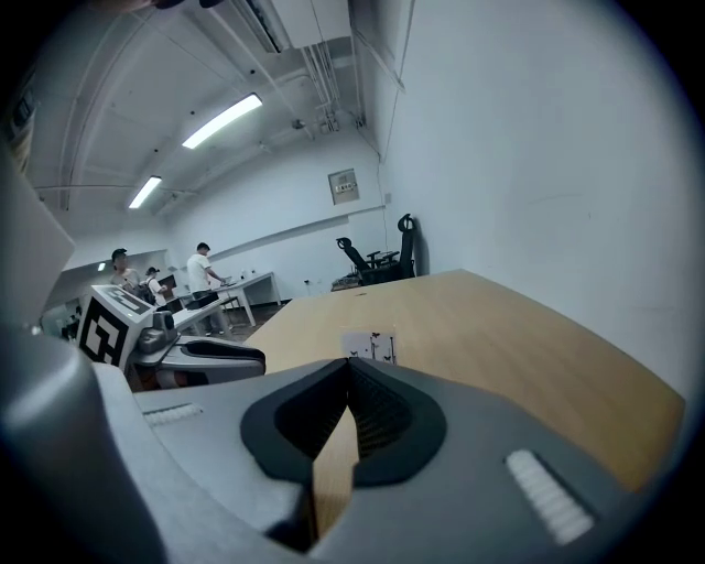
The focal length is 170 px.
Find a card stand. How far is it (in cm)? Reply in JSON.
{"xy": [371, 347], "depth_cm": 24.5}
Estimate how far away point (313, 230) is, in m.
2.955
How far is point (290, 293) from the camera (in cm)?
337.2
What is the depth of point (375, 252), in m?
2.676
